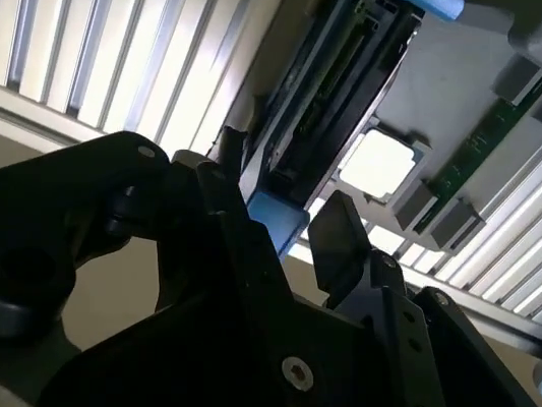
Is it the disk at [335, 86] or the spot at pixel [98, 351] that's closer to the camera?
Closer: the spot at pixel [98, 351]
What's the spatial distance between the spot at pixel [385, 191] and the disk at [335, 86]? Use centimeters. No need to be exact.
approx 19 cm
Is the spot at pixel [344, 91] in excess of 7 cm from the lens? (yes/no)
yes
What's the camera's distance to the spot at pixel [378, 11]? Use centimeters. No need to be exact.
Roughly 11 cm from the viewpoint.
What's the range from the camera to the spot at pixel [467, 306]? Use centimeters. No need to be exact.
The camera is 38 cm from the spot at pixel [467, 306].
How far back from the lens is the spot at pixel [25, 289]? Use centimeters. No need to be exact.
6 cm or so.
